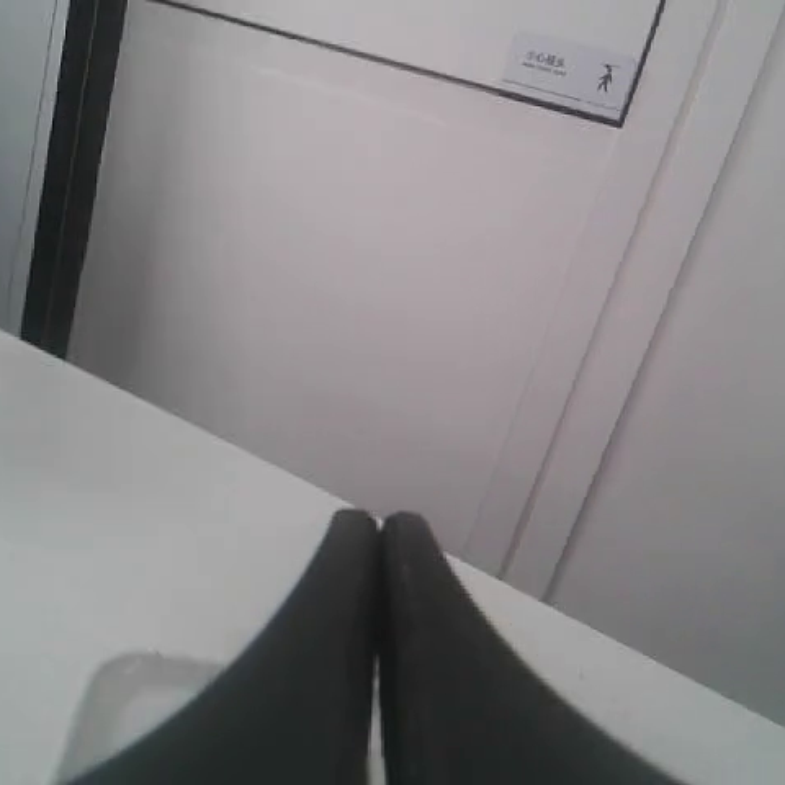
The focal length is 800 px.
(1) how far to strafe and how far to raise or lower to aim at the tray at (121, 705)
[cm]
Solution: 13.0cm to the left / 24.4cm down
(2) Would the tray at (121, 705) remain out ahead of the end effector after it moves 11cm forward? Reply YES or NO.
Solution: YES
